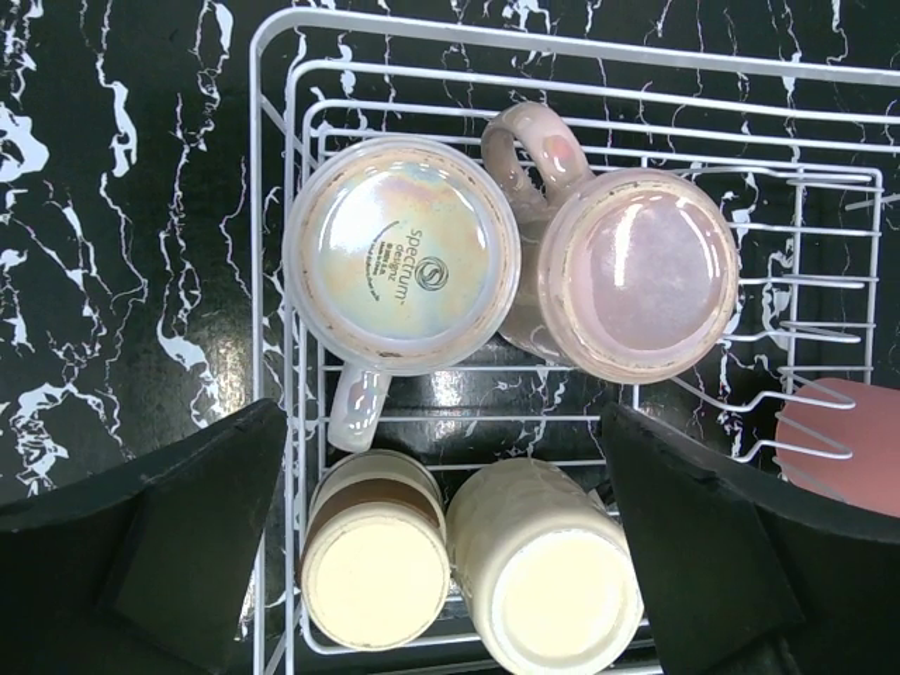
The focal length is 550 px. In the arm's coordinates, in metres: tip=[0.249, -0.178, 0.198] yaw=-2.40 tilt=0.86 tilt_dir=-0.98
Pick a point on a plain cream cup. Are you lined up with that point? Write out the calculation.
Plain cream cup: pixel (373, 575)
Where the gripper would land, going straight down: (392, 368)
Offset right in the picture ~ -0.016 m
Offset up in the picture ~ -0.082 m
Picture right, in the arm's axes = (cos(yaw), sin(yaw)) = (cos(-2.40), sin(-2.40)) = (-0.737, -0.675)
Picture up, in the arm's axes = (-sin(yaw), cos(yaw)) = (0.675, -0.737)
Move = offset right * picture right + offset up * picture up = -0.016 * (-0.737, -0.675) + (-0.082) * (0.675, -0.737) = (-0.044, 0.071) m
Target = tip + move = (0.249, -0.178) + (-0.044, 0.071) = (0.205, -0.107) m
Distance to move = sqrt((-0.044)**2 + 0.071**2) = 0.084 m
Lined up (within 0.02 m)? 0.084 >= 0.02, so no
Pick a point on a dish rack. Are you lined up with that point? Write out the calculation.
Dish rack: pixel (833, 210)
Where the gripper would land, going straight down: (392, 368)
Offset right in the picture ~ 0.306 m
Offset up in the picture ~ 0.113 m
Picture right, in the arm's axes = (cos(yaw), sin(yaw)) = (cos(-2.40), sin(-2.40)) = (-0.737, -0.675)
Picture up, in the arm's axes = (-sin(yaw), cos(yaw)) = (0.675, -0.737)
Move = offset right * picture right + offset up * picture up = 0.306 * (-0.737, -0.675) + 0.113 * (0.675, -0.737) = (-0.149, -0.290) m
Target = tip + move = (0.249, -0.178) + (-0.149, -0.290) = (0.100, -0.468) m
Distance to move = sqrt((-0.149)**2 + (-0.290)**2) = 0.326 m
Lined up (within 0.02 m)? 0.326 >= 0.02, so no
